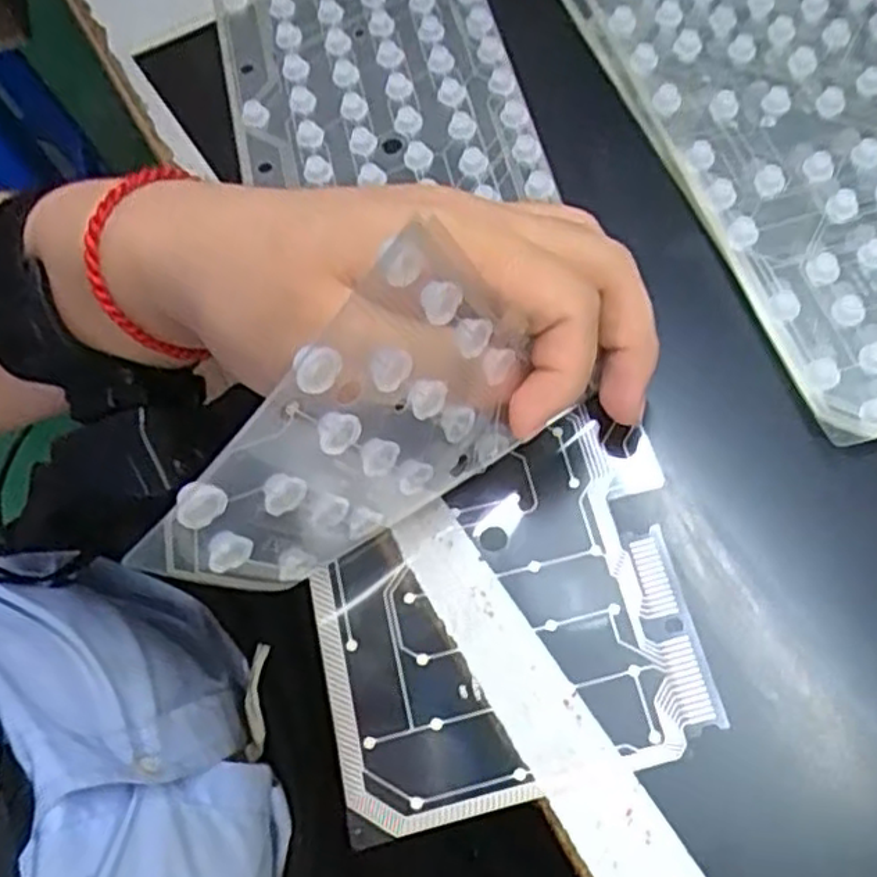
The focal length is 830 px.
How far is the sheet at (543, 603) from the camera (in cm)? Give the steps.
Edges: (324, 675), (676, 574)
Physical size ≈ 10.7 cm
Size in pixels = √((676 - 324)² + (675 - 574)²) = 366 px
Depth = focal length × physical size / size in pixels = 830 × 10.7 / 366 = 24.3 cm
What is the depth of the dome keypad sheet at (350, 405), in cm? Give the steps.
Edges: (441, 226), (149, 573)
Physical size ≈ 11.4 cm
Size in pixels = √((441 - 149)² + (573 - 226)²) = 454 px
Depth = focal length × physical size / size in pixels = 830 × 11.4 / 454 = 20.8 cm
